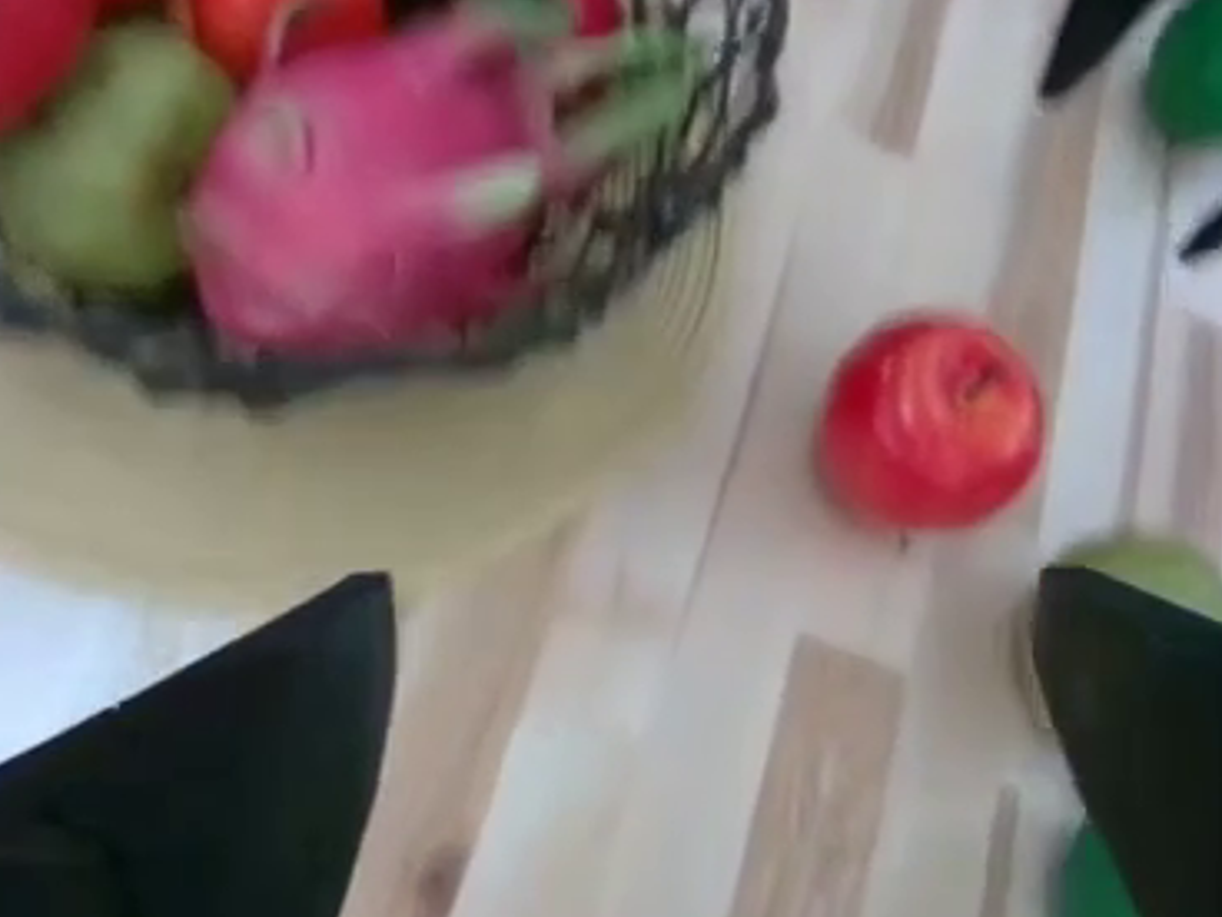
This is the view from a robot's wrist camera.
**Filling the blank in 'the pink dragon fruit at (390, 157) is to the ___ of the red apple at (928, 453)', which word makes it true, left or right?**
left

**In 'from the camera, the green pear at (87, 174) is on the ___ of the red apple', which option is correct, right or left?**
left

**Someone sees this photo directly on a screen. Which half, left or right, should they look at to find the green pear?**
left

